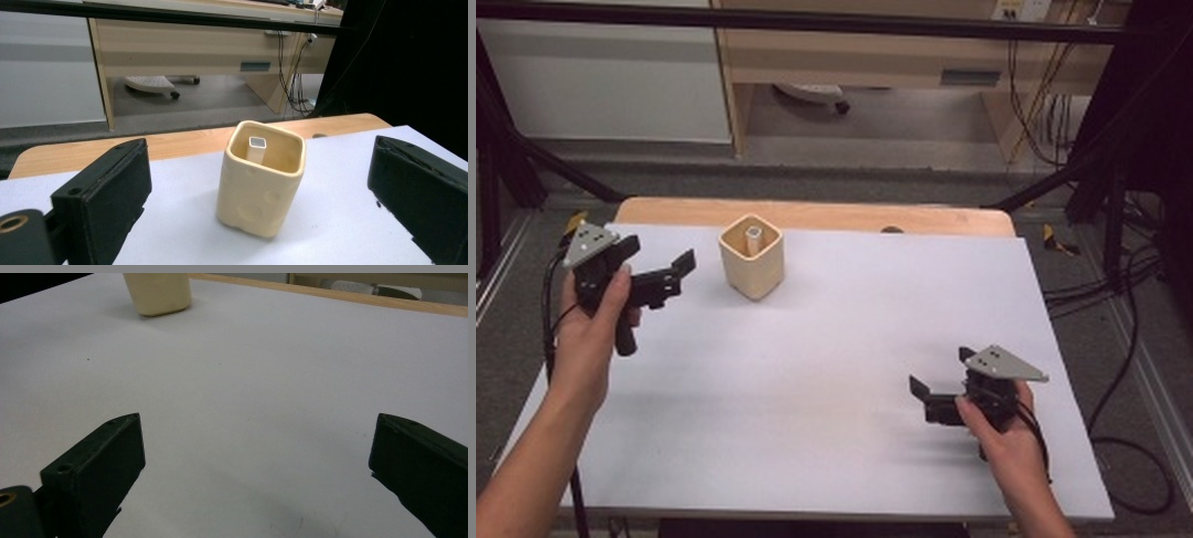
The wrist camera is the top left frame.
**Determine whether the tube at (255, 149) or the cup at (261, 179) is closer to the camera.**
cup

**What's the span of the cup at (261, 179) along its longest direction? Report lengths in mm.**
126

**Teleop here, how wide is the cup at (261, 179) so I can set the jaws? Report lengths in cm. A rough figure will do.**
8

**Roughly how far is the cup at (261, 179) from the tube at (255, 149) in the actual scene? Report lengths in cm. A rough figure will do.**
6

